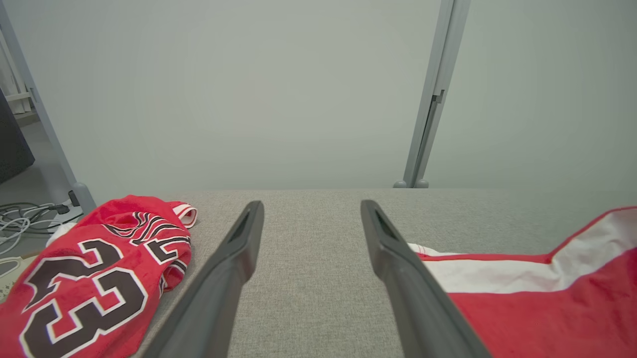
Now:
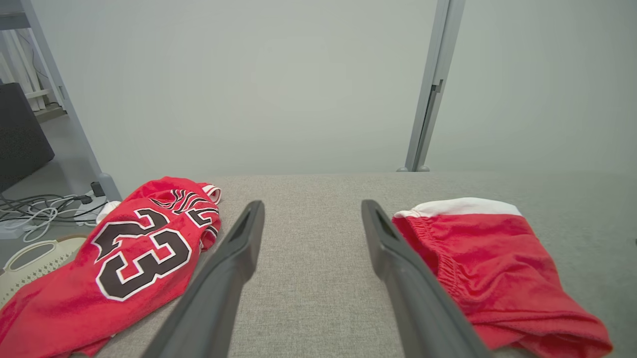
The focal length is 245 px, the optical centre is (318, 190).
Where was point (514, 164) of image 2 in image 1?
[516, 178]
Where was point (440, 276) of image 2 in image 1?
hidden
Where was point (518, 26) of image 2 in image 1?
[522, 36]
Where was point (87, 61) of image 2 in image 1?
[61, 62]
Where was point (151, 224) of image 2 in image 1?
[98, 261]
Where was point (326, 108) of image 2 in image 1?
[321, 117]
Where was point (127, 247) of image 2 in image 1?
[62, 293]
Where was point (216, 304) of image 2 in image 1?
on the gripper
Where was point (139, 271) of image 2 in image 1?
[76, 326]
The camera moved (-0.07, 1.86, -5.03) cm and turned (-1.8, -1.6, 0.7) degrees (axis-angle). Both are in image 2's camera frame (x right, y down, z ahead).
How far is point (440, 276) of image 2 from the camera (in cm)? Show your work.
Match in image 1: hidden, so can't triangulate
Estimated depth ≈ 18.6 cm
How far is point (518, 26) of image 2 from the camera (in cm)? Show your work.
Match in image 1: (522, 36)
Lens distortion: too large to triangulate
Estimated depth ≈ 59.3 cm
